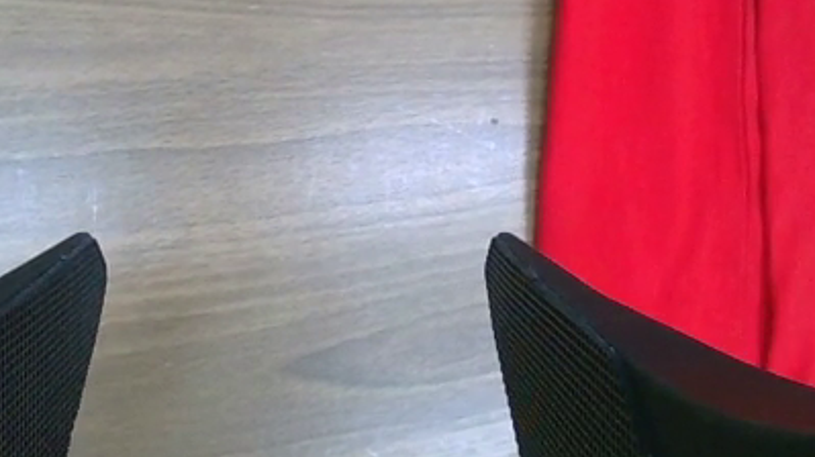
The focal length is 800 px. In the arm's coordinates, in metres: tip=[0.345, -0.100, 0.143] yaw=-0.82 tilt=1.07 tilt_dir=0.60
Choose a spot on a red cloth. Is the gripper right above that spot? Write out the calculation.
Red cloth: pixel (756, 162)
Going straight down, the gripper lands at: (203, 271)
Offset right in the picture: about 0.227 m
Offset up in the picture: about 0.045 m
Picture right, in the arm's axes = (cos(yaw), sin(yaw)) = (cos(-0.82), sin(-0.82)) = (0.682, -0.731)
Picture up, in the arm's axes = (-sin(yaw), cos(yaw)) = (0.731, 0.682)
Move = offset right * picture right + offset up * picture up = 0.227 * (0.682, -0.731) + 0.045 * (0.731, 0.682) = (0.188, -0.135) m
New position = tip + move = (0.345, -0.100) + (0.188, -0.135) = (0.533, -0.235) m
Length of the move = sqrt(0.188^2 + (-0.135)^2) = 0.231 m
Lined up (within 0.02 m)? 0.231 >= 0.02, so no
